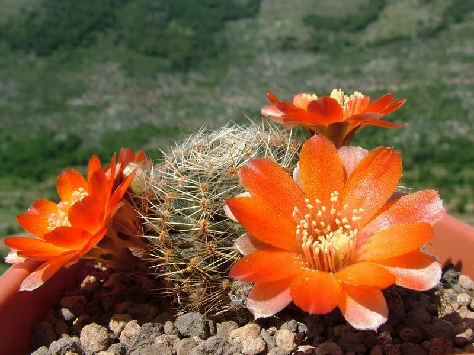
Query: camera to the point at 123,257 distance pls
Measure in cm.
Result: 18.7 centimetres
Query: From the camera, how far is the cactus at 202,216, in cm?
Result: 17.5 centimetres
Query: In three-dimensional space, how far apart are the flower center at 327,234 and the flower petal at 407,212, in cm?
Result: 1.7 centimetres
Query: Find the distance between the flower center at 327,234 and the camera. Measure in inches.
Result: 6.5 inches
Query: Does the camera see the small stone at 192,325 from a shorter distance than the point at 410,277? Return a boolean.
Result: false
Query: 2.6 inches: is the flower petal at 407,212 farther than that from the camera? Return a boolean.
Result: true
